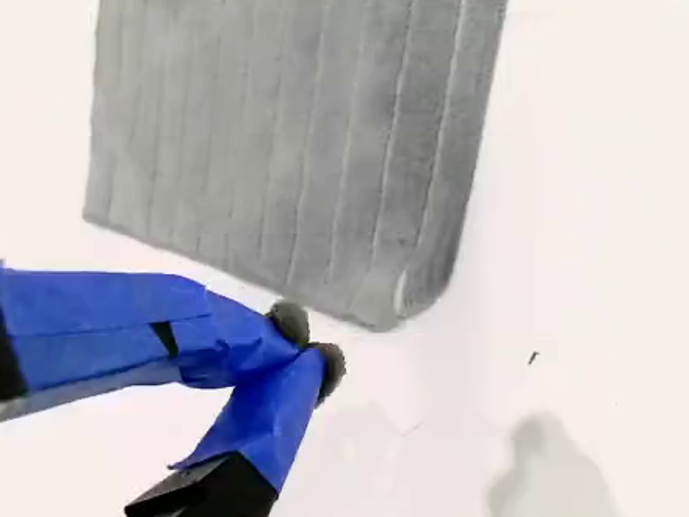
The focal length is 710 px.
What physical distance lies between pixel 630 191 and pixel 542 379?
0.06m

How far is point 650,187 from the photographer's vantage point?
194 mm

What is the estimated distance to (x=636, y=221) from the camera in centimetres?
19.6

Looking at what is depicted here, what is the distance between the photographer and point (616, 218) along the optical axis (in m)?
0.20

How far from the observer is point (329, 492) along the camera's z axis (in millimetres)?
259

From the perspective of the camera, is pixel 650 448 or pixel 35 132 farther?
pixel 35 132

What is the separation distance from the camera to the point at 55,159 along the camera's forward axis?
1.233 ft

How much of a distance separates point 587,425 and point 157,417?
0.620ft

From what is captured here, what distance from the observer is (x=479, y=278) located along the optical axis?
0.737ft

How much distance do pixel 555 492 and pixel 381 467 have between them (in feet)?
0.21

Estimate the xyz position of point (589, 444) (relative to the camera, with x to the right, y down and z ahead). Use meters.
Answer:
(0.071, 0.054, 0.201)

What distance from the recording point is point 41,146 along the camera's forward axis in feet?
1.25

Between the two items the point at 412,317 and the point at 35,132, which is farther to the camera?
the point at 35,132

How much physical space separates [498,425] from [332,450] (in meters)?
0.07

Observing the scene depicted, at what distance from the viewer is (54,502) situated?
34.8 centimetres

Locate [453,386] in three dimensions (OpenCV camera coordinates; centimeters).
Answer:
(3.6, 4.2, 22.9)

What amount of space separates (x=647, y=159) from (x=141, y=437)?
23.8 cm

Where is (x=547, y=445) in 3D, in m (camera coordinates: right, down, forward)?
(0.061, 0.056, 0.208)

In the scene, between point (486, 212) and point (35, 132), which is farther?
point (35, 132)

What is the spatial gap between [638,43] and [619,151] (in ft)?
0.10

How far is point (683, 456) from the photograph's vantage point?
0.19 meters
